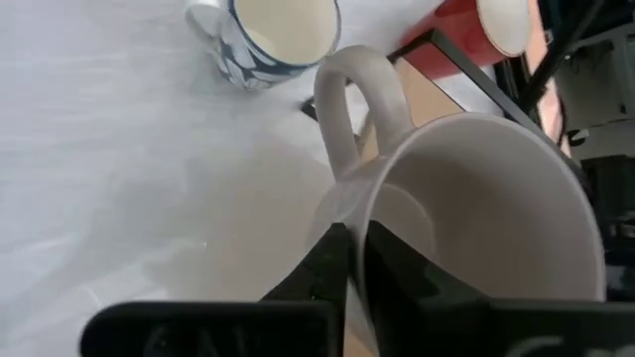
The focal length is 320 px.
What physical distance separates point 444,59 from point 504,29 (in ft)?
0.607

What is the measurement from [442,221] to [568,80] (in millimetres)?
2726

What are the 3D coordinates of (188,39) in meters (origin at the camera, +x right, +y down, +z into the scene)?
(-0.119, -0.130, 0.291)

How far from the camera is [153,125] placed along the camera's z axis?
27.4cm

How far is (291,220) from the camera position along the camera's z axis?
32.7 cm

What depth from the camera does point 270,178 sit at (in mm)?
319

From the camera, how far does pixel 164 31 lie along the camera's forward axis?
0.922 ft

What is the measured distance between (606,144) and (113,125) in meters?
2.964

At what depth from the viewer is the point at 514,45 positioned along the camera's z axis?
0.331 m

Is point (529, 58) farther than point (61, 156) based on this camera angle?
Yes

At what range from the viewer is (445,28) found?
34.3 cm

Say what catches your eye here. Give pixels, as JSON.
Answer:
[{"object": "handle", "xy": [357, 99]}]

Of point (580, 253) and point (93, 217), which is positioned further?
point (93, 217)

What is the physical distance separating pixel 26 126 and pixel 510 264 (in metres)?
0.322

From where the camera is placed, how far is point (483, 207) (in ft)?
0.468

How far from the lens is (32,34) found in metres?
0.238

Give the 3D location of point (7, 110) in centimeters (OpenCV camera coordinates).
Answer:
(-22.4, -5.1, 22.9)
